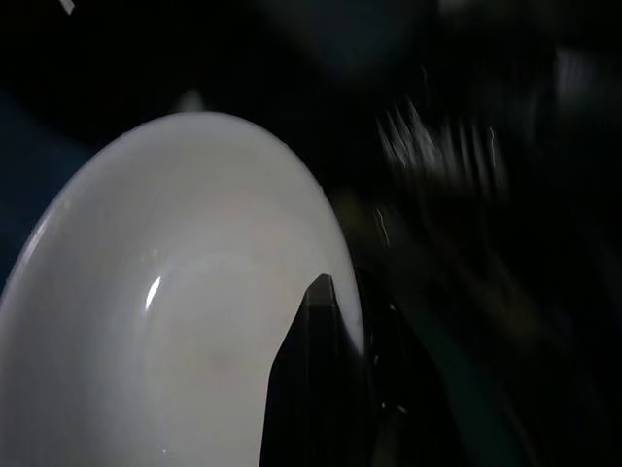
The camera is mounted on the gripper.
**Question:** How far back is pixel (148, 164) relative to pixel (389, 426), as seen by the camera, in cm? Digits only.
**Answer:** 7.5

**Question:** From this vantage point, how far off is the white plate at (166, 332), in cm? Digits only.
**Answer:** 15.1

**Question:** Need to know if pixel (134, 342) is further from the camera than pixel (283, 367). Reply YES or NO.
**Answer:** YES

**Question:** Can you tell how far pixel (230, 400) is from the camera, in cm? Digits only.
**Answer:** 13.2

**Question:** Checking: how far is pixel (279, 359) from my camera right now, in cm? Digits only.
**Answer:** 7.8

